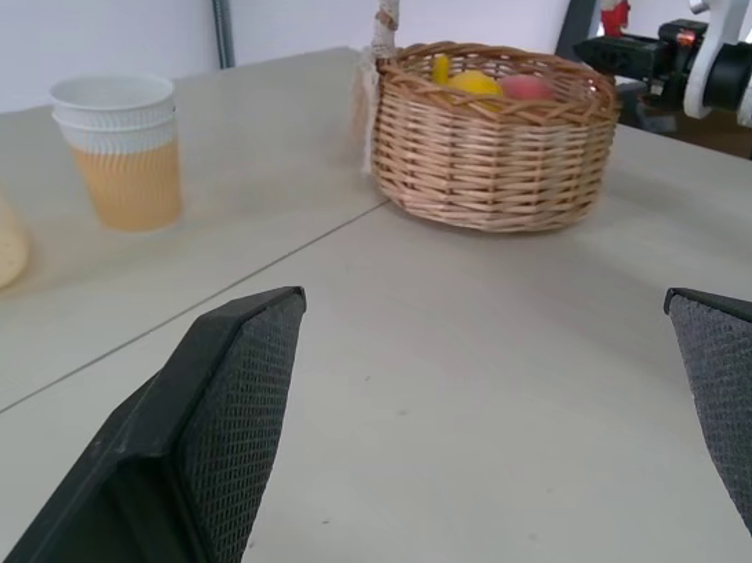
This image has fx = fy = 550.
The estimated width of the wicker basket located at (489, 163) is 18.1 cm.
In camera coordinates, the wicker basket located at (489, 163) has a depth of 38.6 cm.
